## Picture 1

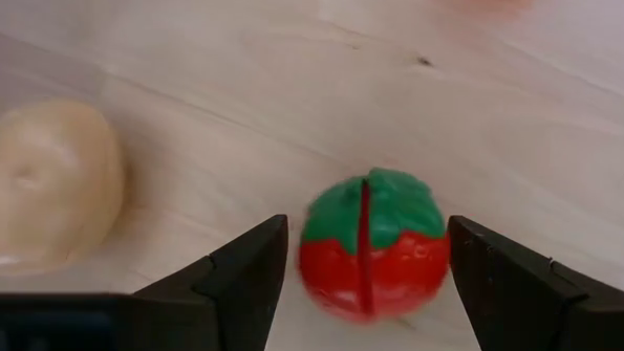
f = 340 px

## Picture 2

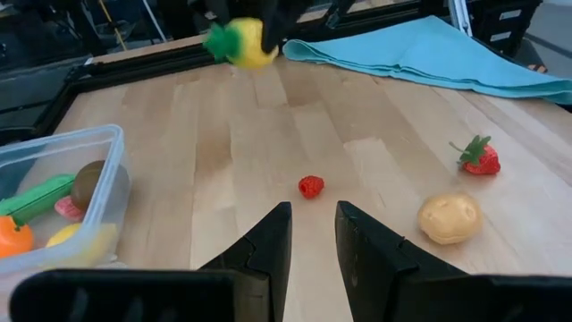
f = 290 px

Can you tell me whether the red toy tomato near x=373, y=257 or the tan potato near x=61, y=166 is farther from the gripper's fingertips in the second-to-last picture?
tan potato
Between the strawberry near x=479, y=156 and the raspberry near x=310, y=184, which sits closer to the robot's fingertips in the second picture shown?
raspberry
